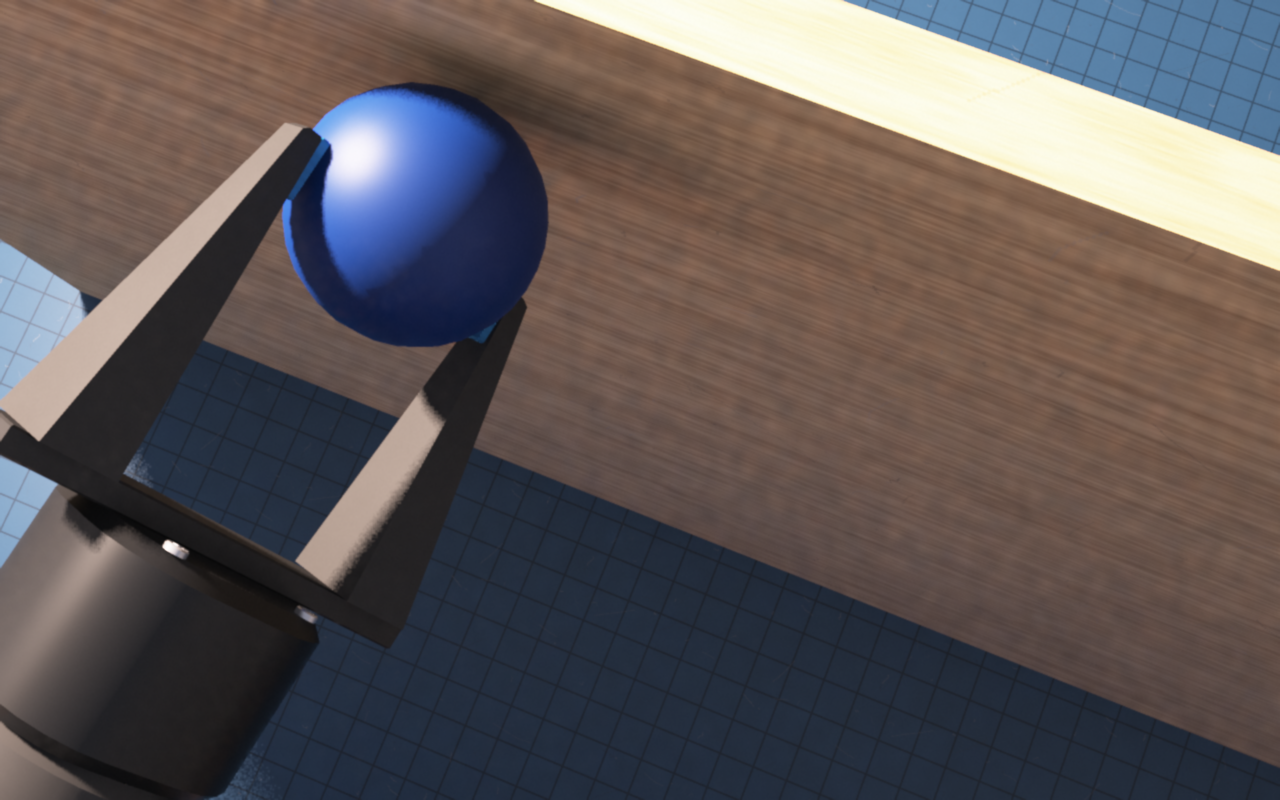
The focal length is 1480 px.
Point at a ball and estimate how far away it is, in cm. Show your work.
Pixel: (418, 216)
Edges: (370, 338), (467, 94)
Size in pixels = sqrt((467 - 370)^2 + (338 - 94)^2) = 263 px
Physical size: about 5.5 cm
Distance = focal length * physical size / size in pixels = 1480 * 5.5 / 263 = 31.0 cm
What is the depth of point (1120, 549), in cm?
53.6
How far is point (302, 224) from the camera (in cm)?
30.0
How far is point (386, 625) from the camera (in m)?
0.34
